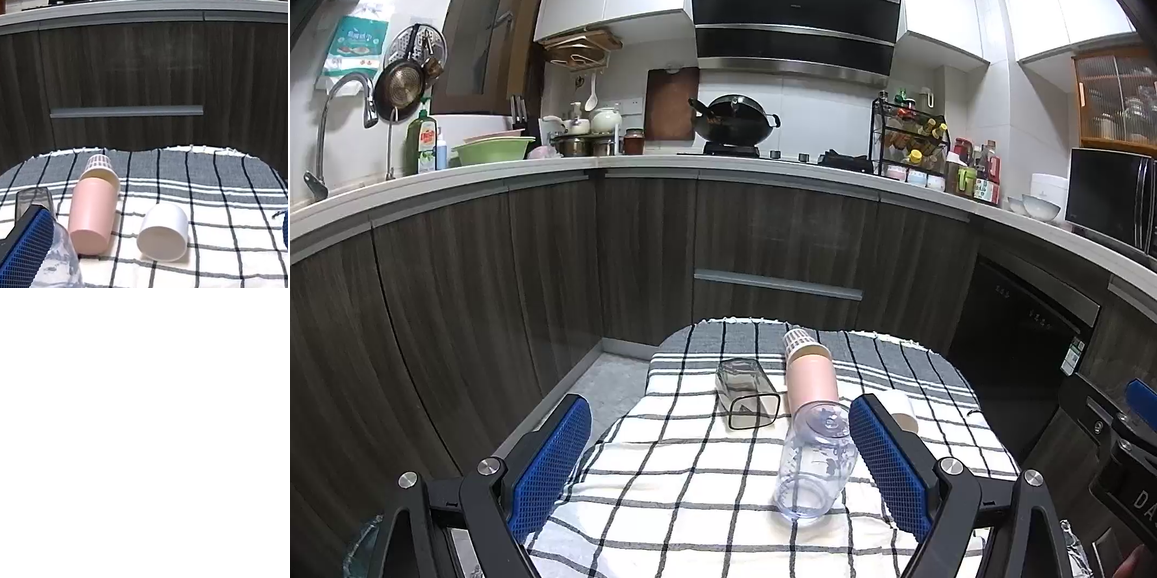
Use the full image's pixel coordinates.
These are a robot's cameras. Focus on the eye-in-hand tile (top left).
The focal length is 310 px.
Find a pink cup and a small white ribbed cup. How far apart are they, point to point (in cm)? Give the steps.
Pink cup: pixel (92, 219), depth ≈ 40.7 cm
Small white ribbed cup: pixel (99, 163), depth ≈ 54.3 cm
Difference across the image ≈ 6.5 cm
Depth difference = 54.3 - 40.7 = 13.6 cm
Total distance = √(difference across the image² + depth difference²) = √(6.5² + 13.6²) = 15.1 cm
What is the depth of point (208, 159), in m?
0.667
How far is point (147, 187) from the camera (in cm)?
57.6
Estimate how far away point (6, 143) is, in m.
1.202
